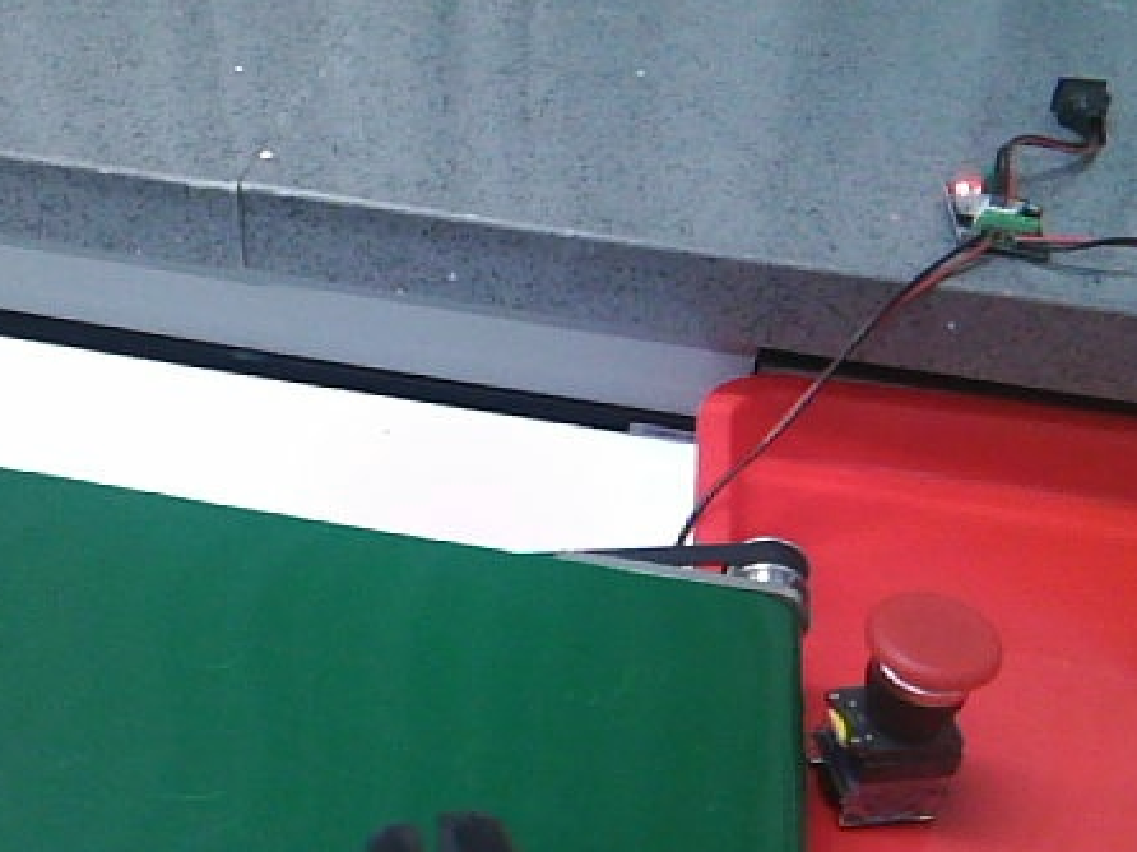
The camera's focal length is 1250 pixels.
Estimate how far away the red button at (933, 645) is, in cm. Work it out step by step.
Physical size ≈ 3.7 cm
Endpoints: (868, 645), (1000, 645)
Size in the image = 1000 − 868 = 132 px
Depth = focal length × physical size / size in the image = 1250 × 3.7 / 132 = 35.0 cm
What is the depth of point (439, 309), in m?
0.541
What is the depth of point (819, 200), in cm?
52.2
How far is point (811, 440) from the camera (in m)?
0.536
